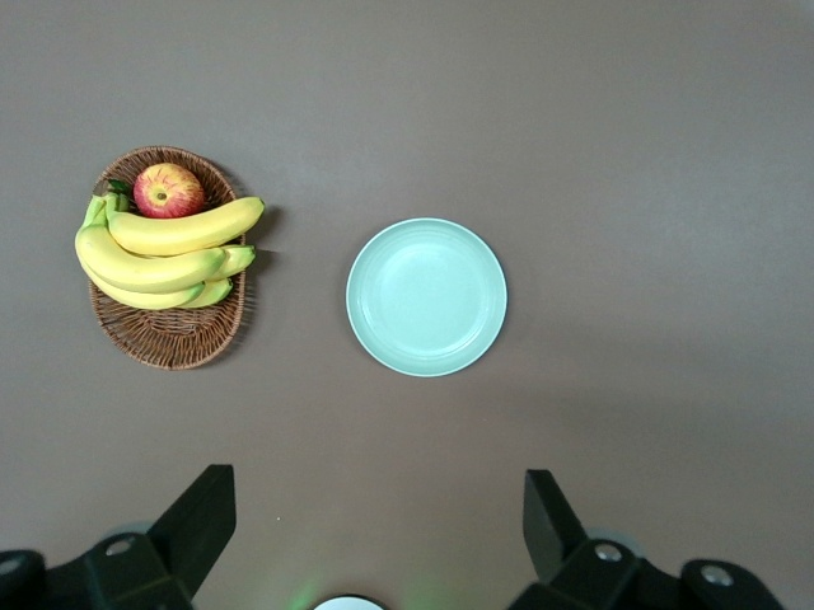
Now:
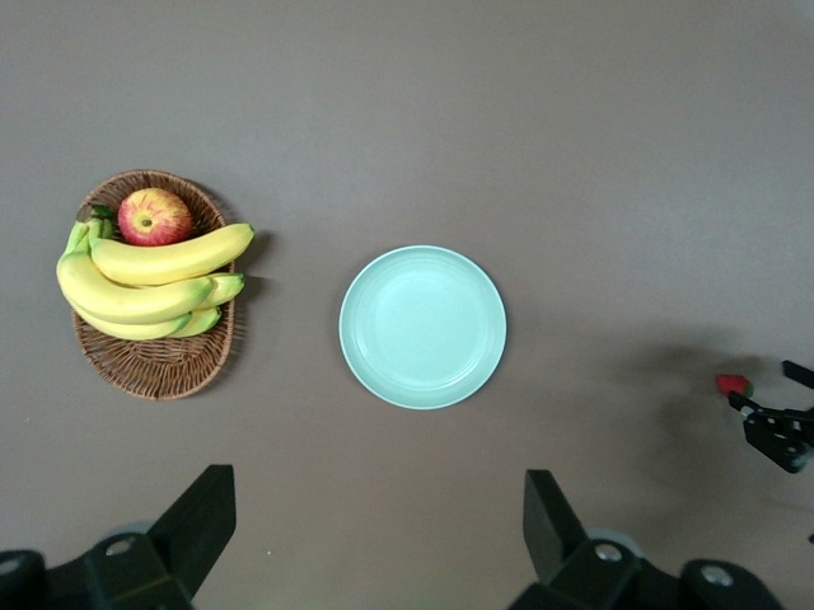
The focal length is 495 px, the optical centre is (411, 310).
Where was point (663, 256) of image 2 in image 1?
[657, 228]
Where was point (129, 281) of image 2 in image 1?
[144, 251]
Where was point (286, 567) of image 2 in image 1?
[295, 532]
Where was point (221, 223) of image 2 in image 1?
[233, 197]
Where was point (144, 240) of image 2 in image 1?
[159, 213]
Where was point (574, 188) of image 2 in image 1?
[571, 163]
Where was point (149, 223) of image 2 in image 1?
[164, 196]
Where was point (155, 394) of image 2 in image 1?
[169, 364]
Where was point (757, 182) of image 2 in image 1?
[747, 156]
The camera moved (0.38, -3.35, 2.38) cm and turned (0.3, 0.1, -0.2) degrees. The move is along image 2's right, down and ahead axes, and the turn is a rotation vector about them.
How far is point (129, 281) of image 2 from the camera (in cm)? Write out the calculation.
In image 1: (144, 251)
Lens distortion: small
With the camera's turn undone = (144, 251) rotated by (-0.3, -0.1, 0.2) degrees = (143, 253)
Shift in y = 253 − 281 = -28 px
Pixels from centre = 253 − 310 = -57 px
Depth = (focal length × move down − pixels from centre × move ahead) / shift = (495 × (-3.35) − (-57) × 2.38) / (-28) = (-1658.25 − (-135.66)) / (-28) = -1522.59 / (-28) = 54.4 cm
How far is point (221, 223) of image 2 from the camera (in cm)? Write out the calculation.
In image 1: (233, 197)
Lens distortion: small
With the camera's turn undone = (233, 197) rotated by (-0.3, -0.1, 0.2) degrees = (233, 199)
Shift in y = 199 − 223 = -24 px
Pixels from centre = 199 − 310 = -111 px
Depth = (focal length × move down − pixels from centre × move ahead) / shift = (495 × (-3.35) − (-111) × 2.38) / (-24) = (-1658.25 − (-264.18)) / (-24) = -1394.07 / (-24) = 58.1 cm
